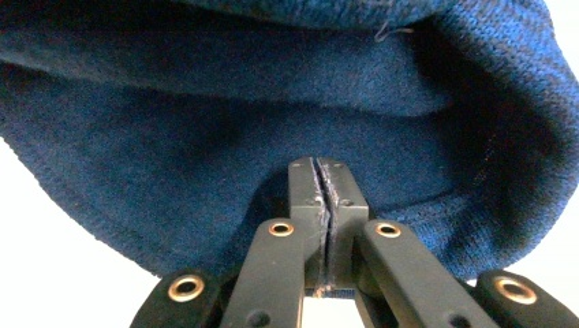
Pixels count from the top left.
(1) Between the surface at <41, 245> and the surface at <279, 275>, which is further from where the shot was taken?
Solution: It would be the surface at <41, 245>.
(2) Is the distance from the camera to the surface at <235, 37> smaller than the distance from the camera to the surface at <6, 216>?
Solution: Yes
(3) the depth at the surface at <242, 145>?
Solution: Roughly 108 millimetres.
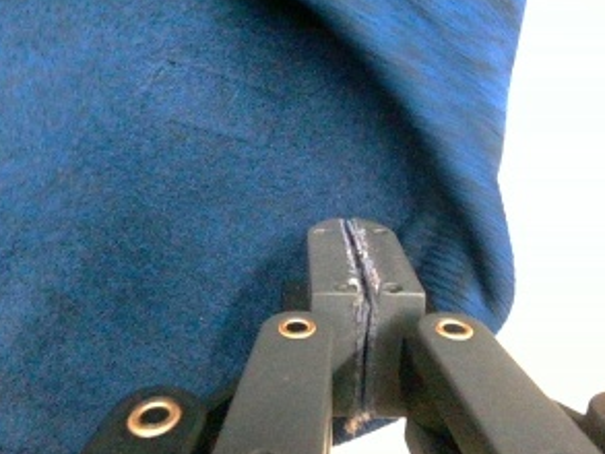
(4) Between the blue fabric @ <126, 211> and the surface at <560, 168>, which is further from where the shot was taken?
Solution: It would be the surface at <560, 168>.
(5) Is the distance from the camera to the surface at <42, 384> smaller than the distance from the camera to the surface at <533, 178>?
Solution: Yes
(6) the depth at the surface at <199, 27>?
Solution: Roughly 127 millimetres.
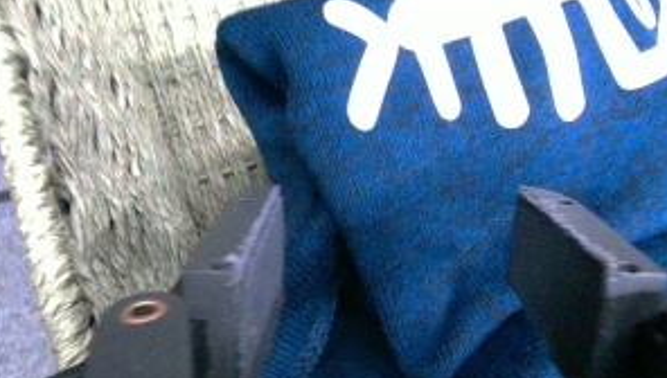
(7) Between the surface at <167, 156> and the surface at <350, 113>, which is further from where the shot was taken?
Solution: It would be the surface at <167, 156>.
(8) Is the distance from the camera to the surface at <499, 268> smaller than the distance from the camera to the surface at <28, 37>?
Solution: No
(9) the depth at the surface at <39, 95>?
Solution: Roughly 101 millimetres.
